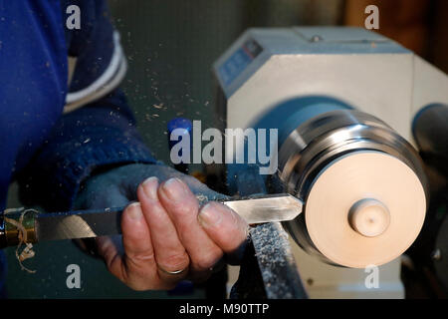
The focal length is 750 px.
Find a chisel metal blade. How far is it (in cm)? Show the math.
Location: (112, 217)
Endpoints: (35, 227), (302, 205)
Apparent span = sqrt((302 - 35)^2 + (227 - 205)^2) = 268 px
Physical span: about 16.5 cm
Distance = focal length * physical span / apparent span = 750 * 16.5 / 268 = 46.2 cm
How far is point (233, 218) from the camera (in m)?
0.474
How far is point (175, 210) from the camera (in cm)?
47.8
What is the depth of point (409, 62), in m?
0.536
